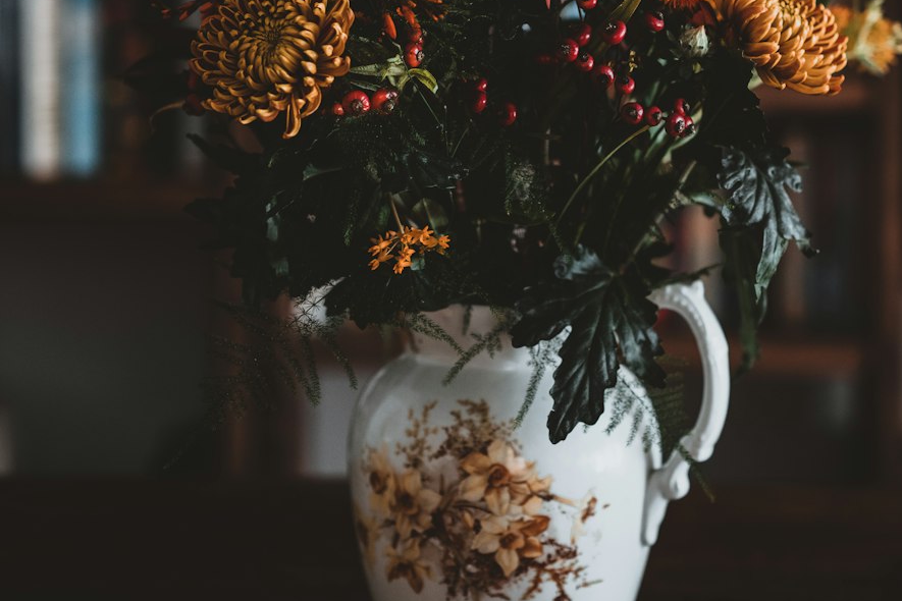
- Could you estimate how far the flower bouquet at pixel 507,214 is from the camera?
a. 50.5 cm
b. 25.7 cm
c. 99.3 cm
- c
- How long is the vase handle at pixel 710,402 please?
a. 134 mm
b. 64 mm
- a
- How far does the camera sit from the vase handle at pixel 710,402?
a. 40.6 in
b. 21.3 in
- a
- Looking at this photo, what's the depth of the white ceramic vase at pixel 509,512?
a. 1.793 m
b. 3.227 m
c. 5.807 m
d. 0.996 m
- d
